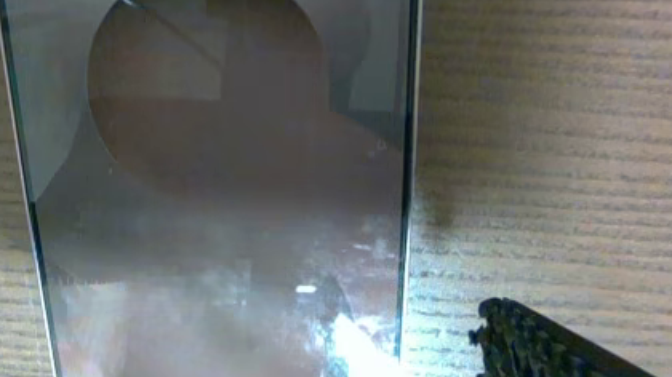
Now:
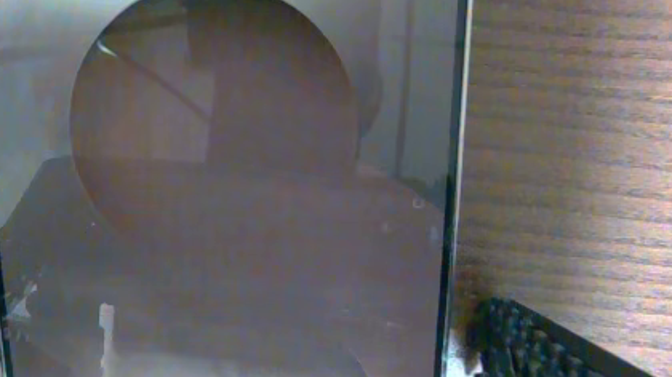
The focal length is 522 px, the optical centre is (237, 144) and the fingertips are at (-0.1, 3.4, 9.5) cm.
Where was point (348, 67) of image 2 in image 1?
[318, 31]
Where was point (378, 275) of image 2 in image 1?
[352, 206]
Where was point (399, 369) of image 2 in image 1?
[369, 283]
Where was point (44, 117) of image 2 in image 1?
[63, 81]
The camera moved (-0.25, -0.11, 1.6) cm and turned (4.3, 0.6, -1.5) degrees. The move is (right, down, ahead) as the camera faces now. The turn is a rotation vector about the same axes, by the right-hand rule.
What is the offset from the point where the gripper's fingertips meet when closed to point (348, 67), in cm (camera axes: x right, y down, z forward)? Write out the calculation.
Match in image 1: (318, 31)
Lens distortion: small
Without the rotation = (318, 31) rotated by (-4.3, -0.6, 1.5) degrees = (314, 74)
Disparity in x = 314 - 348 = -34 px
Pixels from centre = 314 - 237 = 77 px
Depth = (focal length · move right - pixels from centre · move ahead) / disparity = (522 · (-0.25) - 77 · 1.6) / (-34) = (-130.5 - 123.2) / (-34) = -253.7 / (-34) = 7.5 cm
Right of the camera = (x - centre x) · depth / focal length = (348 - 237) · 7.5 / 522 = 1.6 cm
Down from the camera = (y - centre y) · depth / focal length = (67 - 144) · 7.5 / 522 = -1.1 cm
Offset = (right, down, depth) - fingertips = (1.6, -1.1, 7.5) - (-0.1, 3.4, 9.5) = (1.7, -4.5, -2.0) cm
Between the fingers? no
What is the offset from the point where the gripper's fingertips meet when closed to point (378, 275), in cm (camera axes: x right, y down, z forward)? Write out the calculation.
Match in image 1: (352, 206)
Lens distortion: small
Without the rotation = (352, 206) rotated by (-4.3, -0.6, 1.5) degrees = (345, 249)
Disparity in x = 345 - 378 = -33 px
Pixels from centre = 345 - 237 = 108 px
Depth = (focal length · move right - pixels from centre · move ahead) / disparity = (522 · (-0.25) - 108 · 1.6) / (-33) = (-130.5 - 172.8) / (-33) = -303.3 / (-33) = 9.2 cm
Right of the camera = (x - centre x) · depth / focal length = (378 - 237) · 9.2 / 522 = 2.5 cm
Down from the camera = (y - centre y) · depth / focal length = (275 - 144) · 9.2 / 522 = 2.3 cm
Offset = (right, down, depth) - fingertips = (2.5, 2.3, 9.2) - (-0.1, 3.4, 9.5) = (2.6, -1.1, -0.3) cm
Between the fingers? maybe
